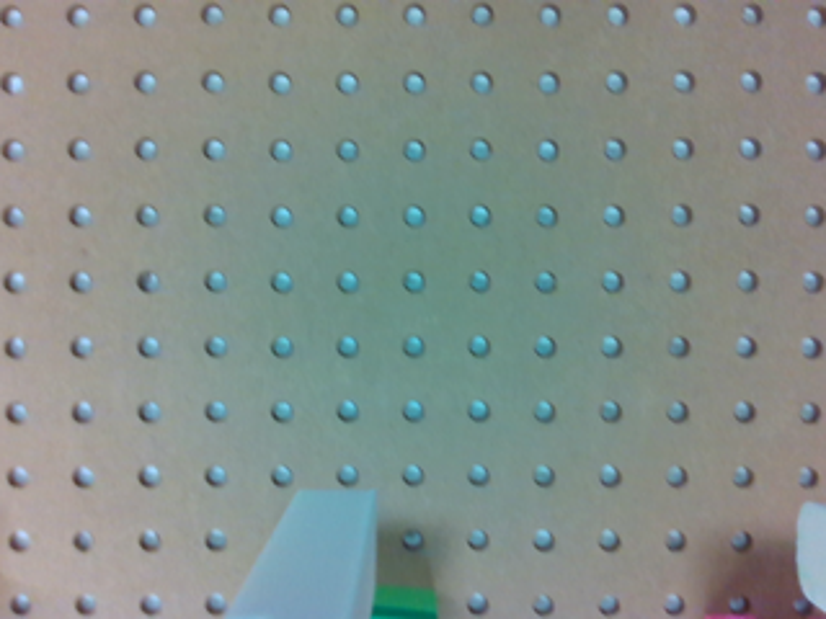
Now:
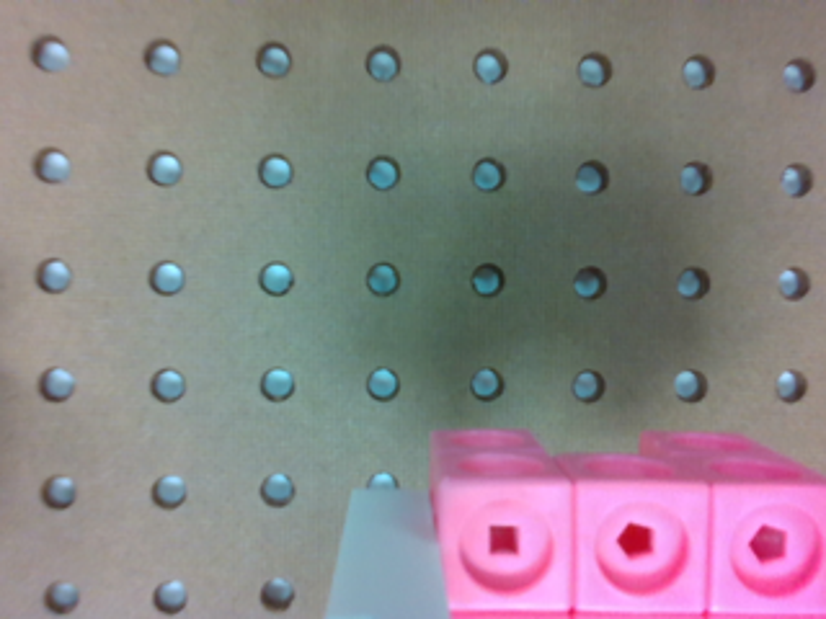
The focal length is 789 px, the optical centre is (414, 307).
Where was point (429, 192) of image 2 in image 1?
[707, 489]
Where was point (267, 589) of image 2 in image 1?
out of view
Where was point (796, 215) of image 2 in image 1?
out of view
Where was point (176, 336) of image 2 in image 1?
[551, 578]
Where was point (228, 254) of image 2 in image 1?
[582, 528]
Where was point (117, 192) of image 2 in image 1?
[517, 492]
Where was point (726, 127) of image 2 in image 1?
out of view
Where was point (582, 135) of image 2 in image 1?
[804, 453]
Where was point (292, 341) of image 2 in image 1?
[621, 581]
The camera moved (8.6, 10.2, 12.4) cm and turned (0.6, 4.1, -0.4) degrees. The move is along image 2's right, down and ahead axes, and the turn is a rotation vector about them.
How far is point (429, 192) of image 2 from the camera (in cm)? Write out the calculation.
In image 1: (707, 489)
Lens distortion: small
Without the rotation = (707, 489) rotated by (-0.6, -4.1, 0.4) degrees = (644, 495)
Disparity in y = 495 - 192 = 303 px
Pixels from centre = 495 - 307 = 188 px
Depth = (focal length · move down - pixels from centre · move ahead) / disparity = (789 · 10.2 - 188 · 12.4) / 303 = (8047.8 - 2331.2) / 303 = 5716.6 / 303 = 18.9 cm
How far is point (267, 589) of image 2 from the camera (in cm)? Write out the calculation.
In image 1: out of view, so can't triangulate
Estimated depth ≈ 19.1 cm
